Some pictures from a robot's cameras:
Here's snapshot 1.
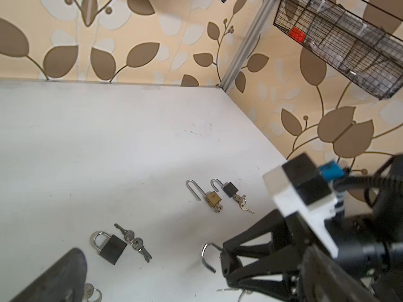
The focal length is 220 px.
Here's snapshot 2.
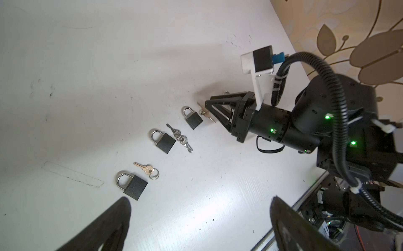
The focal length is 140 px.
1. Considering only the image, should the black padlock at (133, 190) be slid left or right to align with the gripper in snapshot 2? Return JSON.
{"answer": "right"}
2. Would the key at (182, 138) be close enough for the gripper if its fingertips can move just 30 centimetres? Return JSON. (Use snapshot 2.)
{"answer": true}
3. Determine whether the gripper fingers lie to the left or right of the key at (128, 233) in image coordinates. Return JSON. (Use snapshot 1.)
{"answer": "right"}
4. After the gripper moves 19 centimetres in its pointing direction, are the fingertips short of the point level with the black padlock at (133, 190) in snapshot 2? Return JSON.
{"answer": false}
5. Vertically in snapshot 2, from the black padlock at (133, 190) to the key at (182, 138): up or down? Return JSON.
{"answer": "up"}
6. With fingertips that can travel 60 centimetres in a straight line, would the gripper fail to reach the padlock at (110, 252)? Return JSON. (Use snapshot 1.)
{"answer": false}
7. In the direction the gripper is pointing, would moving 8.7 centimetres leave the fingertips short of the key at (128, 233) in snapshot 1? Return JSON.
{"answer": true}
